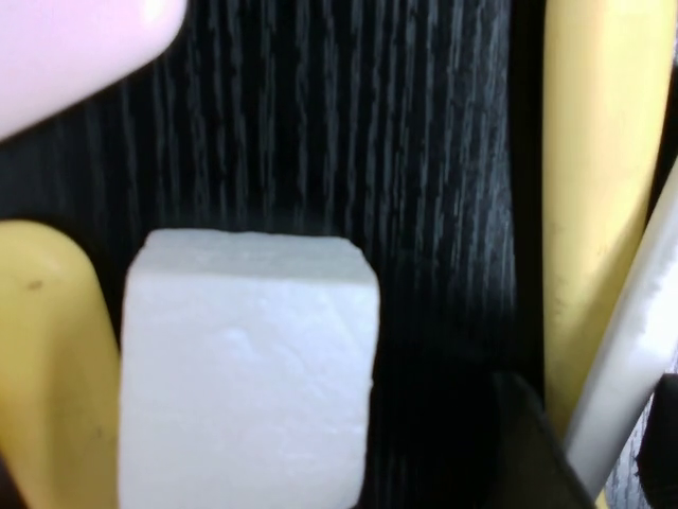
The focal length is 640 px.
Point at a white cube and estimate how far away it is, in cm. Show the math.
Pixel: (250, 329)
Edges: (121, 368), (370, 376)
Apparent span = sqrt((370 - 121)**2 + (376 - 368)**2) = 249 px
Real span ~ 3.3 cm
Distance from the camera = focal length * real span / apparent span = 640 * 3.3 / 249 = 8.5 cm
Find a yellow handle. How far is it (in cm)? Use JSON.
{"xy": [59, 361], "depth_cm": 9.8}
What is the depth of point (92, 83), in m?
0.089
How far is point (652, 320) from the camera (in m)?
0.107
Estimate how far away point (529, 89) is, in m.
0.108
